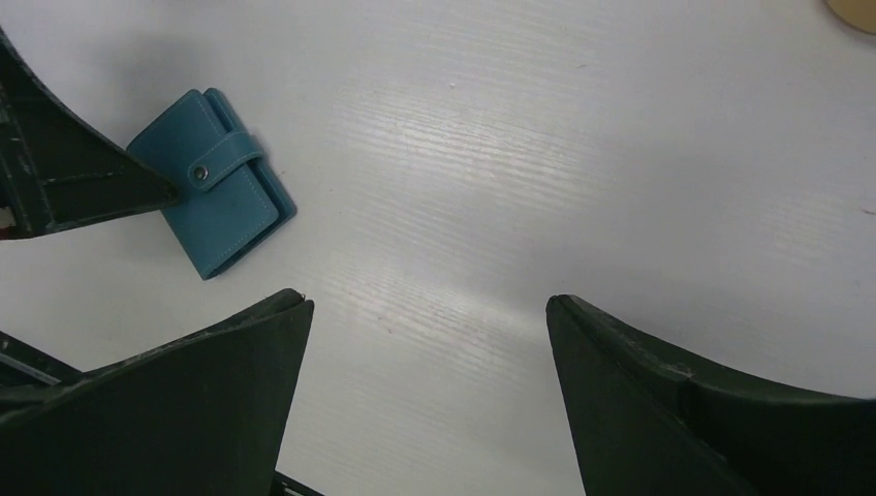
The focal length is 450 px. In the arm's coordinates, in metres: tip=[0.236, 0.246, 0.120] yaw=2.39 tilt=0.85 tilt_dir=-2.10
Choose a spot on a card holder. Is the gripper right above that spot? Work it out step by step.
Card holder: pixel (195, 145)
Where the gripper would land: (478, 268)
Error right in the image: about -0.179 m
Error up in the image: about 0.075 m
Image right, in the arm's axes = (cos(yaw), sin(yaw)) = (cos(2.39), sin(2.39)) = (-0.731, 0.683)
Image up, in the arm's axes = (-sin(yaw), cos(yaw)) = (-0.683, -0.731)
Move = error right * image right + error up * image up = -0.179 * (-0.731, 0.683) + 0.075 * (-0.683, -0.731) = (0.080, -0.177) m
New position = tip + move = (0.236, 0.246) + (0.080, -0.177) = (0.316, 0.069) m
Distance to move = sqrt(0.080^2 + (-0.177)^2) = 0.194 m
Lined up (within 0.02 m)? 0.194 >= 0.02, so no
